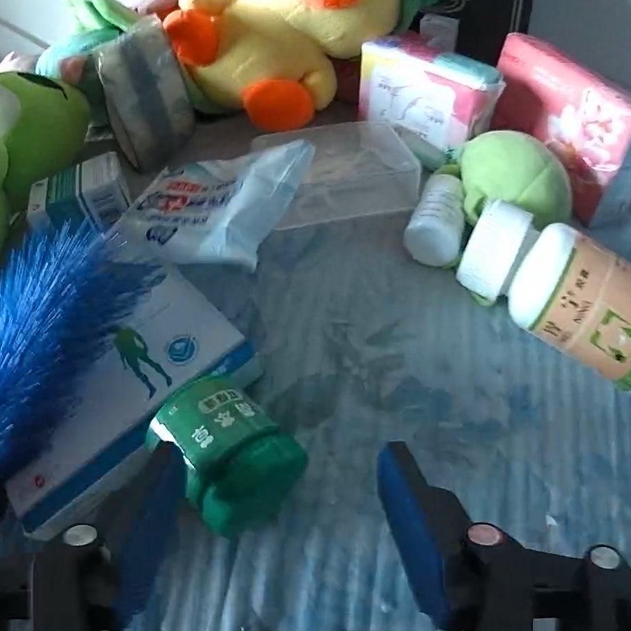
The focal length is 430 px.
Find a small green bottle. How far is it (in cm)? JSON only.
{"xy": [245, 464], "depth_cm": 12.2}
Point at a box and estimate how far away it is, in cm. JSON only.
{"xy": [603, 132], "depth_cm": 17.0}
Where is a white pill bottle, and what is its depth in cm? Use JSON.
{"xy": [571, 293], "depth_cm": 14.3}
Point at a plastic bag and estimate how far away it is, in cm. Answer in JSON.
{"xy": [205, 211], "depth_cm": 17.5}
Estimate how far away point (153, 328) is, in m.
0.162
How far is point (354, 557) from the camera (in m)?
0.133
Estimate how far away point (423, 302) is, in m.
0.181
